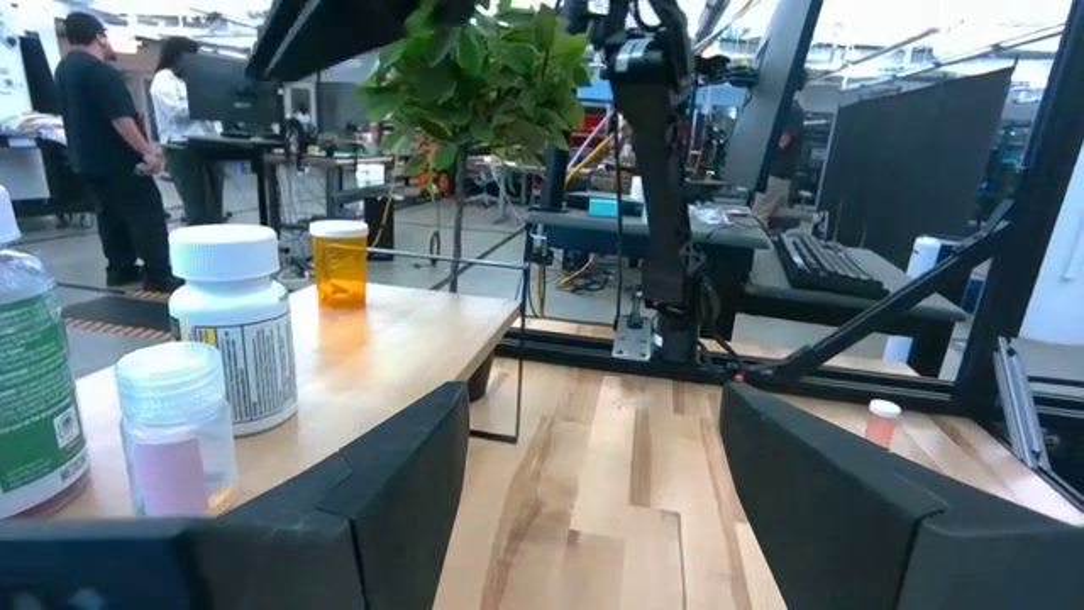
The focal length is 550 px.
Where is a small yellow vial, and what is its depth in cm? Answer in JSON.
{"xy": [341, 236], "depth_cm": 43.6}
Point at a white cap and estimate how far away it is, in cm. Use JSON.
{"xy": [221, 253], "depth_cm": 23.7}
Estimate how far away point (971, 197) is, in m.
3.063
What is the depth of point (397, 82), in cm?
47.4
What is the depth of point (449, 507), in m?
0.092
